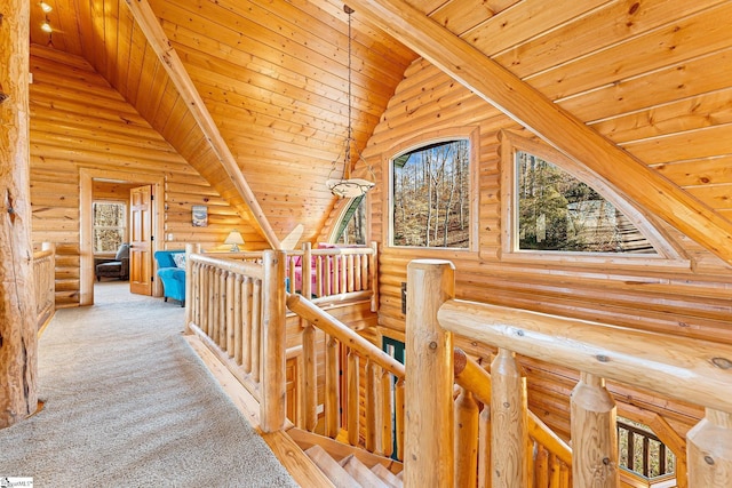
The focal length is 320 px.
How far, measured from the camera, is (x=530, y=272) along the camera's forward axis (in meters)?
3.49

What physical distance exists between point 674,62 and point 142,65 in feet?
15.7

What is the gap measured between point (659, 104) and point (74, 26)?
6119 mm

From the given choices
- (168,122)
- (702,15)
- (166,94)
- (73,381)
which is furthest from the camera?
(168,122)

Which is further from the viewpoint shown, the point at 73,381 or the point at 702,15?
the point at 73,381

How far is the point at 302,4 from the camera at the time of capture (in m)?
3.19

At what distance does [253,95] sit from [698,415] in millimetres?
5285

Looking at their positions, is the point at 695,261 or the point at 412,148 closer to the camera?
the point at 695,261

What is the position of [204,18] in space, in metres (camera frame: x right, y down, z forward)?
(-1.52, -2.11, 3.00)

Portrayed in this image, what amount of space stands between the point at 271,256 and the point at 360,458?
4.37 feet

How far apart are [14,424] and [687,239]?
182 inches

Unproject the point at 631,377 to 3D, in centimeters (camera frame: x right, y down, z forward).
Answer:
(42, 21, 50)

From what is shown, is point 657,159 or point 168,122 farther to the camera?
point 168,122

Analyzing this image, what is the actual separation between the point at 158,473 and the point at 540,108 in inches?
108

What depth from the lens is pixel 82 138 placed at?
4695 mm

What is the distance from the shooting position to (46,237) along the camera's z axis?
4445mm

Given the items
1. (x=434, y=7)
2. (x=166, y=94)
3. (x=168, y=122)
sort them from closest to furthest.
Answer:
1. (x=434, y=7)
2. (x=166, y=94)
3. (x=168, y=122)

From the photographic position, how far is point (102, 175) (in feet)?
15.9

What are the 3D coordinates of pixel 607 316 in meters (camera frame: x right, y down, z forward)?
(2.32, 0.69, 3.06)

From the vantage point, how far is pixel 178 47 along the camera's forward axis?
10.1 ft

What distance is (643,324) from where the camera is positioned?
9.42ft

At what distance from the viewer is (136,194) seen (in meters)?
5.64

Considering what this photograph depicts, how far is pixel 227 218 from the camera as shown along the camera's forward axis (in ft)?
19.6
